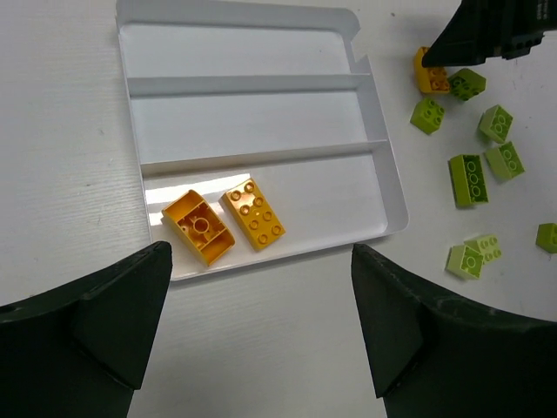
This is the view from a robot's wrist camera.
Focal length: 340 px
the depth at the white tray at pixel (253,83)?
36.4cm
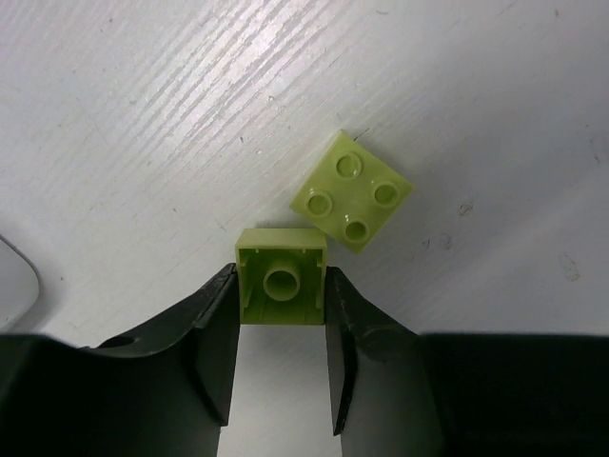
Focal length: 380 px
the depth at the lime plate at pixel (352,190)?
13.0cm
